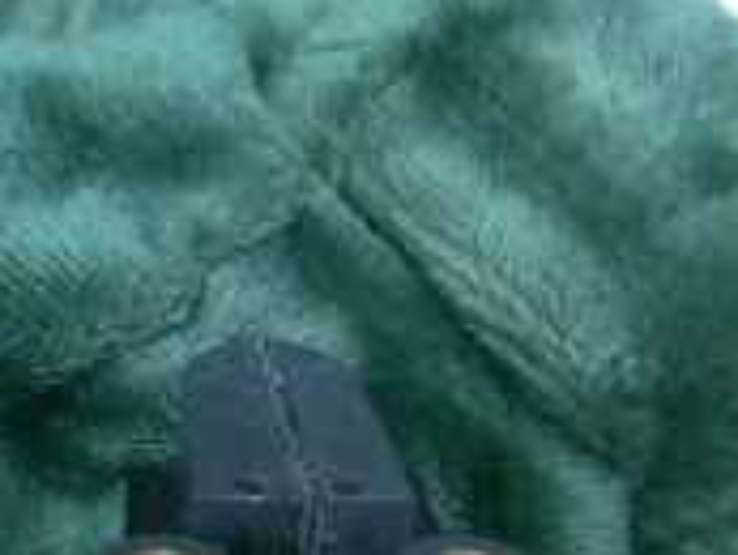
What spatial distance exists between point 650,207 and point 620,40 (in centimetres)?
2.3

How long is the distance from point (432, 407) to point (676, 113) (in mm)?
48

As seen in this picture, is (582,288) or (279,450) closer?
(279,450)

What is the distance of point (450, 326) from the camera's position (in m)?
0.128

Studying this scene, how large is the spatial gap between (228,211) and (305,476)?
0.190 feet

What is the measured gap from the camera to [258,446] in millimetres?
79

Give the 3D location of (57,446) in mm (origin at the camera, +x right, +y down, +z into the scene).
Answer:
(-37, 20, 104)

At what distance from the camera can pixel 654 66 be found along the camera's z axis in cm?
13.0

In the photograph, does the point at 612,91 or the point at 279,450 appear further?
the point at 612,91

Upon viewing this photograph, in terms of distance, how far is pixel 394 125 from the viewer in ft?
0.431

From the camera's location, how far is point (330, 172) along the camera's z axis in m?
0.130

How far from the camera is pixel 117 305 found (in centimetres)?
11.3

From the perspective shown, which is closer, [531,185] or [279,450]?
[279,450]

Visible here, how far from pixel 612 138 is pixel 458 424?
41mm

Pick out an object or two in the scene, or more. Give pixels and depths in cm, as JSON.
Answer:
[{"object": "plush", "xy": [241, 207], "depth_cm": 12.7}]

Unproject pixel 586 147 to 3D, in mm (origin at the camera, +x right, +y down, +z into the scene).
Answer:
(27, -16, 127)

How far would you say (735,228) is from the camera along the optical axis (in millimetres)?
122

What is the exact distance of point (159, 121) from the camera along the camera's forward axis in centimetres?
12.1
